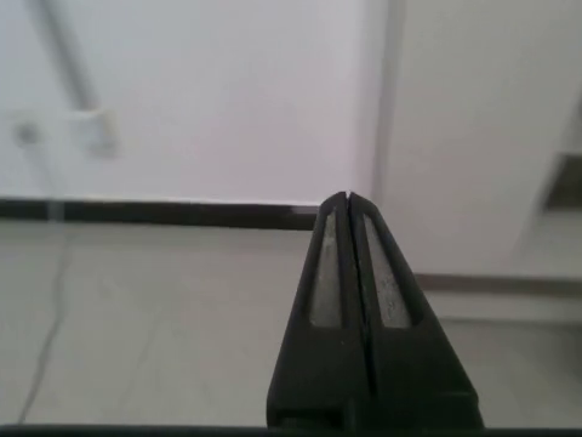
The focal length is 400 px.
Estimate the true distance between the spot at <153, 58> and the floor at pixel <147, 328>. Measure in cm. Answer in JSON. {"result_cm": 44.1}
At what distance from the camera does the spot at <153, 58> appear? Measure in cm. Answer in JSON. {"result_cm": 64.4}
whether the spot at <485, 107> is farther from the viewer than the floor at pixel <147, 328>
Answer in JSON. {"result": false}
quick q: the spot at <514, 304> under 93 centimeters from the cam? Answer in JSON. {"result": true}
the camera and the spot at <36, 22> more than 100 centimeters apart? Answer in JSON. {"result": false}
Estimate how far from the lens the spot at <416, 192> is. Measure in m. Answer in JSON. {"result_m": 0.487}
